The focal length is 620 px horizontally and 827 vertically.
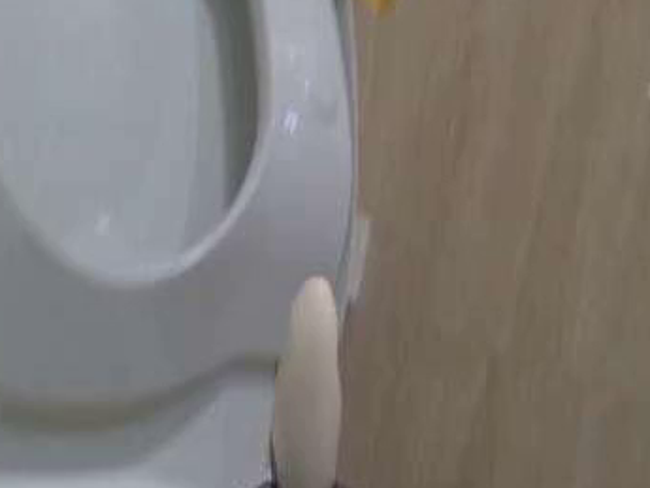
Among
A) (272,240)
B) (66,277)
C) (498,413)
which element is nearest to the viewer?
(66,277)

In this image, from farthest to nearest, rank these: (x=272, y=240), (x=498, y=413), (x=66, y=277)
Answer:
(x=498, y=413) > (x=272, y=240) > (x=66, y=277)

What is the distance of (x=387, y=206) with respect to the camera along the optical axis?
32.87 inches

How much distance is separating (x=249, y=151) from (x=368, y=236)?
440 mm

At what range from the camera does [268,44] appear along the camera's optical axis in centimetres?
42.9

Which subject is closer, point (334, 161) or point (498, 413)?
point (334, 161)

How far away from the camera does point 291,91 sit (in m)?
0.434

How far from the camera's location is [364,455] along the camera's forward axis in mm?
790

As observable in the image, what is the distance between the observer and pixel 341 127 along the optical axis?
1.512 ft

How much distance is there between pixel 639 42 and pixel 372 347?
39.5 centimetres

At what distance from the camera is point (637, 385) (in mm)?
602

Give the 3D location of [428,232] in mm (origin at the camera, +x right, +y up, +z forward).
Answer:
(127, 9, 787)

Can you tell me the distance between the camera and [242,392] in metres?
0.424

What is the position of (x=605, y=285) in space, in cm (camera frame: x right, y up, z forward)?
(28.2, -3.3, 63.8)

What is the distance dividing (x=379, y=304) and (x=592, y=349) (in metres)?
0.271

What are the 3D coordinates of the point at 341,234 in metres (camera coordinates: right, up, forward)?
(0.010, 0.004, 0.451)

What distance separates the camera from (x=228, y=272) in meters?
0.391

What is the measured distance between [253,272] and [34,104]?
154 mm

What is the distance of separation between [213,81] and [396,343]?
0.435 m

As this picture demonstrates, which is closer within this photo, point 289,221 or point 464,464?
point 289,221

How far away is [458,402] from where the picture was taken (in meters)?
0.721

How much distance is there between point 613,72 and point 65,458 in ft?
1.966

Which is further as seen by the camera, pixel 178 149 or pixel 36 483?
pixel 178 149
